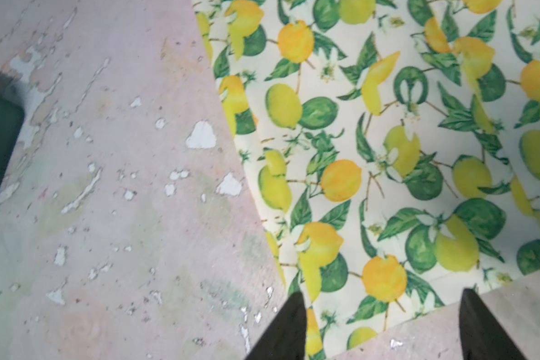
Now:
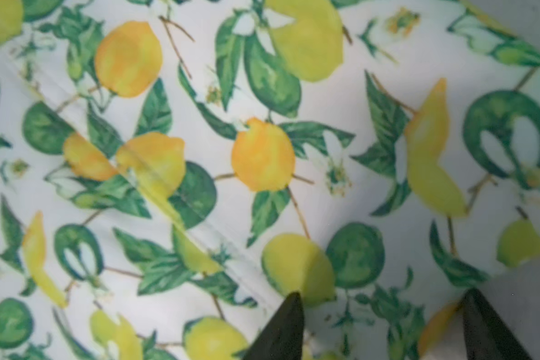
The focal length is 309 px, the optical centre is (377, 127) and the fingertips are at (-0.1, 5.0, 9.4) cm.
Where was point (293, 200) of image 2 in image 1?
out of view
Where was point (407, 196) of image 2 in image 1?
out of view
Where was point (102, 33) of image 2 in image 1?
out of view
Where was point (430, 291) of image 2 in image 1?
out of view
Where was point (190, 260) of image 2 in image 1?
[478, 120]
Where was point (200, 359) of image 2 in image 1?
[458, 180]
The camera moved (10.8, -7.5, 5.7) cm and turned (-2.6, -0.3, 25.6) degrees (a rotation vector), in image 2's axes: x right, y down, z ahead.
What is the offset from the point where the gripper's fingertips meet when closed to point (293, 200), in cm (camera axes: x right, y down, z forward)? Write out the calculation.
Same point in image 1: out of view, so can't triangulate
Depth ≈ 9.4 cm
Right of the camera = (x - centre x) × depth / focal length = (293 - 377) × 9.4 / 309 = -2.6 cm
Down from the camera = (y - centre y) × depth / focal length = (200 - 127) × 9.4 / 309 = 2.2 cm
From the fingertips = (right, down, depth) - fingertips = (-2.6, 2.2, 9.4) - (-0.1, 5.0, 9.4) = (-2.5, -2.8, 0.0) cm
If I closed now, would that point be between the fingertips? no
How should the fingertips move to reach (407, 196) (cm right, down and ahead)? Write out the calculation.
Same point in image 1: out of view, so can't triangulate
Depth ≈ 8.6 cm
Right of the camera = (x - centre x) × depth / focal length = (407 - 377) × 8.6 / 309 = 0.8 cm
Down from the camera = (y - centre y) × depth / focal length = (196 - 127) × 8.6 / 309 = 1.9 cm
From the fingertips = (right, down, depth) - fingertips = (0.8, 1.9, 8.6) - (-0.1, 5.0, 9.4) = (0.9, -3.1, -0.8) cm
If I closed now, would that point be between the fingertips? no
